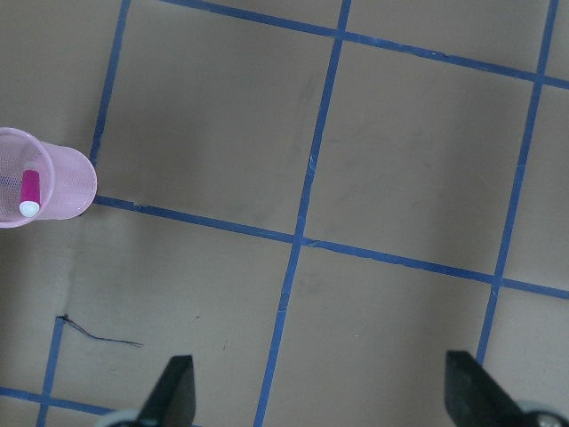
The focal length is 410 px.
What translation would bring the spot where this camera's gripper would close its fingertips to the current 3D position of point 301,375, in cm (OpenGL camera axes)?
(0.6, -13.0, -31.9)

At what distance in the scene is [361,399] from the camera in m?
0.48

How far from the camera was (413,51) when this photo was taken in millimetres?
472

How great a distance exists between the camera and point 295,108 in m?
0.47

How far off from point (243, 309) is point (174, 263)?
0.09 metres

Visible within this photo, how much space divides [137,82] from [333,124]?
227mm

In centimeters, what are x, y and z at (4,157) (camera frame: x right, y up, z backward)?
(-26.5, 5.3, -38.6)

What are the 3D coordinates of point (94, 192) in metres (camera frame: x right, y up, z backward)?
(-0.215, 0.024, -0.464)

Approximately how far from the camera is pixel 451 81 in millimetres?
473

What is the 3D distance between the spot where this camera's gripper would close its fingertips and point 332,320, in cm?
32.7

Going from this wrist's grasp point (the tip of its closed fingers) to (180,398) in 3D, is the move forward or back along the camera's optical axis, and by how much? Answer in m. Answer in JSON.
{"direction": "back", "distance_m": 0.031}

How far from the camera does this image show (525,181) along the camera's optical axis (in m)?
0.48

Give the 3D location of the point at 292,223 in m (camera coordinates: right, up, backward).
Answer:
(0.008, -0.012, -0.474)

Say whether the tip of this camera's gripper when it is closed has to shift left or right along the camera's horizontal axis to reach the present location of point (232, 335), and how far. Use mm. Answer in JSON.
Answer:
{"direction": "left", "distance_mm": 74}

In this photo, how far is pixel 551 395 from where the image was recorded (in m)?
0.48

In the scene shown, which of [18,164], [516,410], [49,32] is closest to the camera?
[516,410]

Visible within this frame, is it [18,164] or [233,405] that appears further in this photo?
[233,405]

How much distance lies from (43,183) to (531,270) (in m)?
0.53

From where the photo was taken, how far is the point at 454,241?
478 millimetres

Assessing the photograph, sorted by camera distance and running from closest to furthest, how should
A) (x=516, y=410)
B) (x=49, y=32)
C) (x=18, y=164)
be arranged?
(x=516, y=410) < (x=18, y=164) < (x=49, y=32)

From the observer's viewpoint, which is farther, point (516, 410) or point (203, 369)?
point (203, 369)

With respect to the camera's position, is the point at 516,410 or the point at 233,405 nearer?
the point at 516,410

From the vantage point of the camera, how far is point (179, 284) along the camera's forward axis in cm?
47.3

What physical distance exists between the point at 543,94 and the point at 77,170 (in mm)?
521

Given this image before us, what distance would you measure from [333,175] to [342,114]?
0.231ft

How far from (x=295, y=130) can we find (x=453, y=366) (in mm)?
368

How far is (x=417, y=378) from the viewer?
0.48 m
